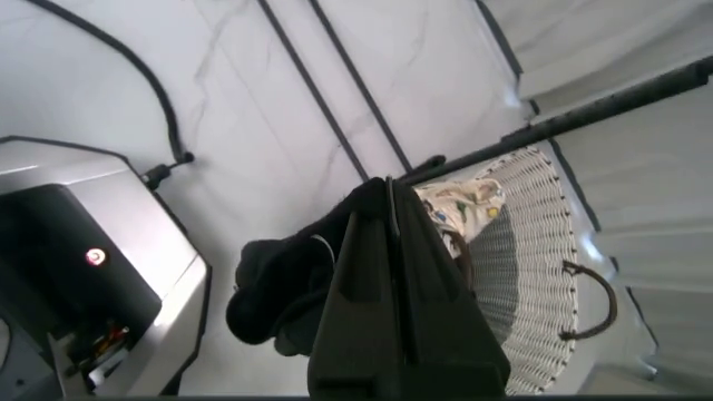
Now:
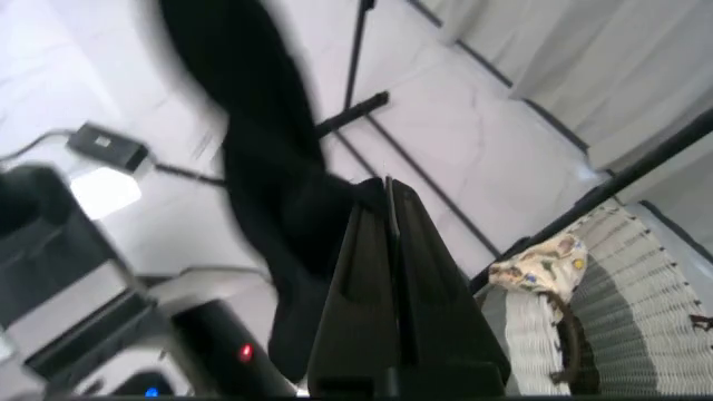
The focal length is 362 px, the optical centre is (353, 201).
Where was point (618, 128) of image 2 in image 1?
[555, 59]
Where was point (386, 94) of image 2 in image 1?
out of view
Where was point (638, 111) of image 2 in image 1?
[580, 46]
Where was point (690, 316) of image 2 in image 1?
[563, 261]
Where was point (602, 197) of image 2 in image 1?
[532, 139]
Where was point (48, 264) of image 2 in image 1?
out of view
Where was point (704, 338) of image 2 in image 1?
[568, 281]
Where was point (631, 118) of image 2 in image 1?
[570, 51]
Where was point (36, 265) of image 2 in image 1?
out of view
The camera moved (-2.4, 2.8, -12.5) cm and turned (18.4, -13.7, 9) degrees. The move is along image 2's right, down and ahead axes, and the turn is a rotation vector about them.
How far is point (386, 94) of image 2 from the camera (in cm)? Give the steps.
Match in image 1: out of view, so can't triangulate
Estimated depth ~ 136.2 cm
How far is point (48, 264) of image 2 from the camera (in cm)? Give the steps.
Match in image 1: out of view, so can't triangulate
Estimated depth ~ 48.3 cm
